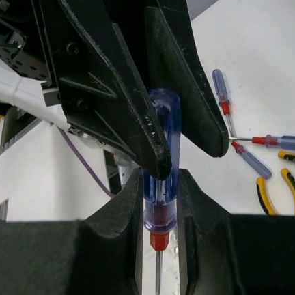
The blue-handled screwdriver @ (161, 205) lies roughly 17 millimetres from the fingertips.
